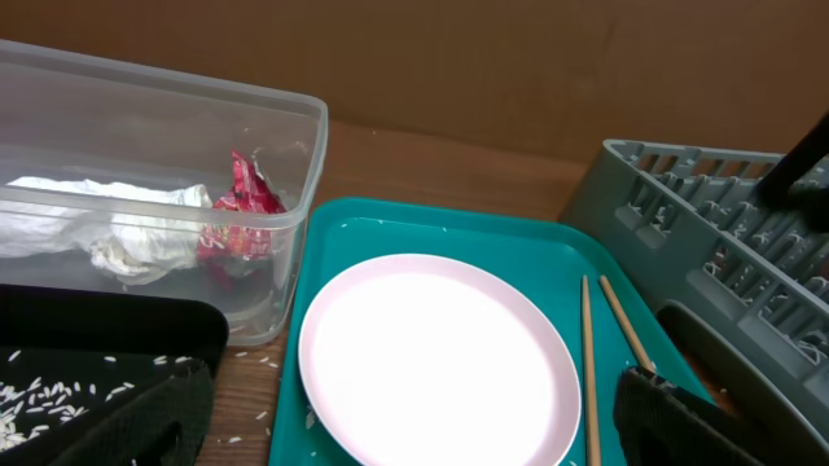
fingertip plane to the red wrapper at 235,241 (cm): 13.0
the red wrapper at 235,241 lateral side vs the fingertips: left
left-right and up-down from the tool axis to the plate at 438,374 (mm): right by 16; down by 136
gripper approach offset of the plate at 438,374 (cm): 14.1
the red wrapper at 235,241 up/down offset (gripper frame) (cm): down by 3.0
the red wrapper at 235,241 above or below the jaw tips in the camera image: above
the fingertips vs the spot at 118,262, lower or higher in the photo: lower
